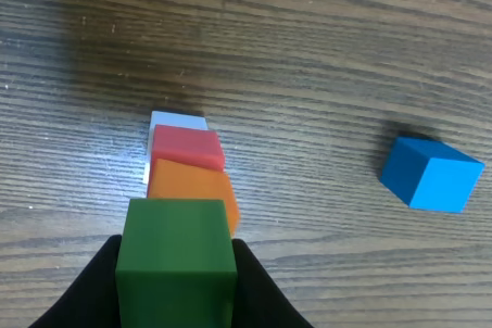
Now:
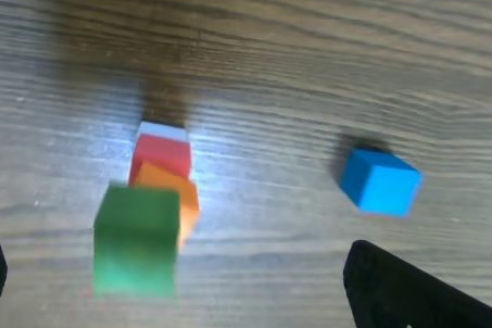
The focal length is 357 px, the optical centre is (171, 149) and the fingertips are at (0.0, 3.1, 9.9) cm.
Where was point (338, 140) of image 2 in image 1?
[380, 127]
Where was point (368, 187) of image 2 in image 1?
[422, 182]
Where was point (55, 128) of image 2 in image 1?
[51, 120]
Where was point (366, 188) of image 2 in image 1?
[420, 182]
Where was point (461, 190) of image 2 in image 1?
out of view
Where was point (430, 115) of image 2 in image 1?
[488, 96]
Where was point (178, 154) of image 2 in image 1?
[205, 149]
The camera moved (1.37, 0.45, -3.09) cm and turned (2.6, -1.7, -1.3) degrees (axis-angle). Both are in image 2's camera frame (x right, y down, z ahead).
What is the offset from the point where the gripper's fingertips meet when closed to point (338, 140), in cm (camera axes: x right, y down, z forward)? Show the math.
In image 1: (380, 127)
Lens distortion: small
Without the rotation = (380, 127) rotated by (-2.6, 1.7, 1.3) degrees = (394, 148)
Disparity in x = 394 - 338 = 56 px
Pixels from centre = 394 - 171 = 223 px
Depth = (focal length × move right - pixels from centre × move ahead) / disparity = (357 × 1.37 - 223 × (-3.09)) / 56 = (489.09 - (-689.07)) / 56 = 1178.16 / 56 = 21.0 cm
Right of the camera = (x - centre x) × depth / focal length = (338 - 171) × 21.0 / 357 = 9.8 cm
Down from the camera = (y - centre y) × depth / focal length = (140 - 149) × 21.0 / 357 = -0.5 cm
From the fingertips = (right, down, depth) - fingertips = (9.8, -0.5, 21.0) - (0.0, 3.1, 9.9) = (9.8, -3.6, 11.1) cm
If I closed now, would that point be between the fingertips? no
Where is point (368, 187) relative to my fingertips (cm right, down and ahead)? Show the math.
In image 1: (422, 182)
Lens distortion: small
Without the rotation = (422, 182) rotated by (-2.6, 1.7, 1.3) degrees = (439, 205)
Disparity in x = 439 - 368 = 71 px
Pixels from centre = 439 - 171 = 268 px
Depth = (focal length × move right - pixels from centre × move ahead) / disparity = (357 × 1.37 - 268 × (-3.09)) / 71 = (489.09 - (-828.12)) / 71 = 1317.21 / 71 = 18.6 cm
Right of the camera = (x - centre x) × depth / focal length = (368 - 171) × 18.6 / 357 = 10.3 cm
Down from the camera = (y - centre y) × depth / focal length = (187 - 149) × 18.6 / 357 = 2.0 cm
From the fingertips = (right, down, depth) - fingertips = (10.3, 2.0, 18.6) - (0.0, 3.1, 9.9) = (10.3, -1.1, 8.7) cm
If I closed now, would that point be between the fingertips? no
